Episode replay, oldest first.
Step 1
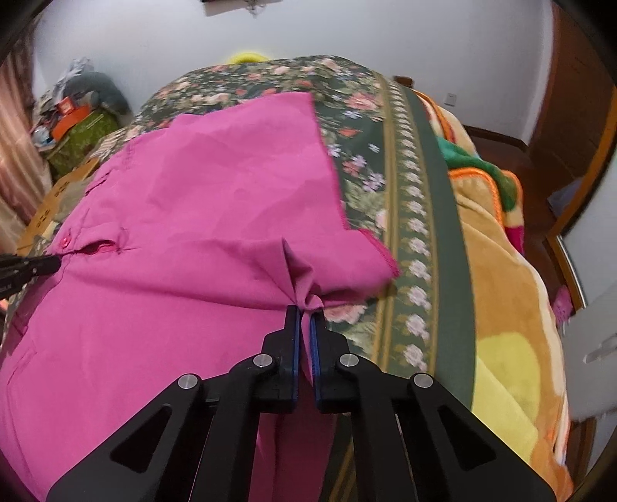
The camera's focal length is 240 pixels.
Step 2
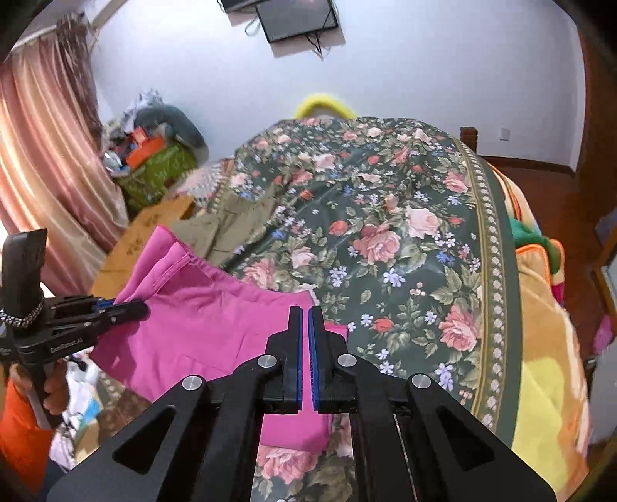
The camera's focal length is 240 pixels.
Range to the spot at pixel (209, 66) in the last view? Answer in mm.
1092 millimetres
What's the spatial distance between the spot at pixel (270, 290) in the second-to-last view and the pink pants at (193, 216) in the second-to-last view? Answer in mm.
98 millimetres
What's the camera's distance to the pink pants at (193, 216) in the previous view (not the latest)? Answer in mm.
175 millimetres
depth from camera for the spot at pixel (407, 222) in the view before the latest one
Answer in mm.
172 millimetres
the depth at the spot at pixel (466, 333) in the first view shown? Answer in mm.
121 millimetres
